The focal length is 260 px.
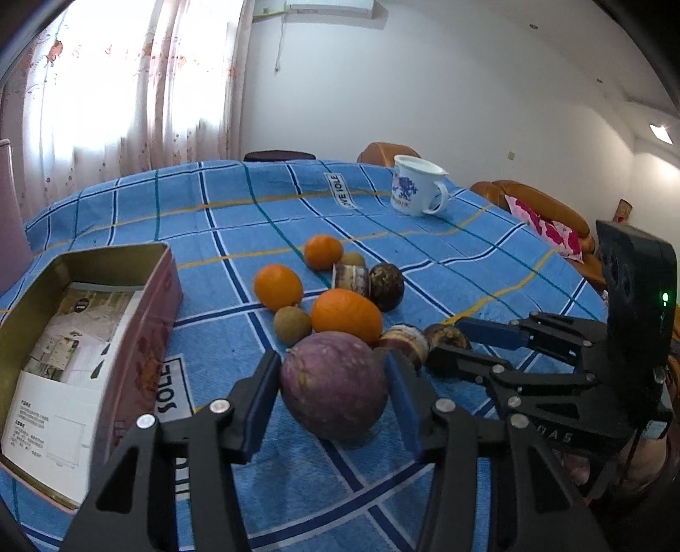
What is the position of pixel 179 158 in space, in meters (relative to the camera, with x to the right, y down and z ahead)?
(-0.994, -0.864, 1.319)

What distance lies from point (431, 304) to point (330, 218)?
20.5cm

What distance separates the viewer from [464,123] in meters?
1.95

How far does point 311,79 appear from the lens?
71.40 inches

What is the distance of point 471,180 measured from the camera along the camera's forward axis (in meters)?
2.29

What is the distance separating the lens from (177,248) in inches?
9.92

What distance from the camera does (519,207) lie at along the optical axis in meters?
1.82

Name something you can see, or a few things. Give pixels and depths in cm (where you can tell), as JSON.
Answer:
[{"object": "blue flower", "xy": [414, 191], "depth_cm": 41.7}, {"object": "open pink tin box", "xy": [85, 340]}, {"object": "big round purple fruit", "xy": [334, 384], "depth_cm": 9.2}, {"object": "small brown fruit", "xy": [293, 325], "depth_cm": 16.4}, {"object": "blue checked tablecloth", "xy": [424, 263], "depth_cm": 28.3}]

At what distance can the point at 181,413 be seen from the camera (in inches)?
4.61

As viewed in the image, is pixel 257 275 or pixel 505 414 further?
pixel 257 275

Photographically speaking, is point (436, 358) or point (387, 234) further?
point (387, 234)

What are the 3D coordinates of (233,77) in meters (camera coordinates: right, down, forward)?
(-0.852, -1.829, 1.540)

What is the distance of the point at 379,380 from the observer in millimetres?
100

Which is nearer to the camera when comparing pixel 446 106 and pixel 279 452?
pixel 279 452

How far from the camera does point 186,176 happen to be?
13.43 inches

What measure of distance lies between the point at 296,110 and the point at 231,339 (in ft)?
8.32

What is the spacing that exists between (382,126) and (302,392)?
2.58 metres

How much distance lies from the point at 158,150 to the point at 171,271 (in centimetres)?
145.9
